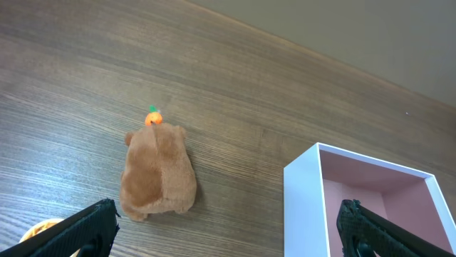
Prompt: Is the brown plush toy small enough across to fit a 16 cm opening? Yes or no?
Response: yes

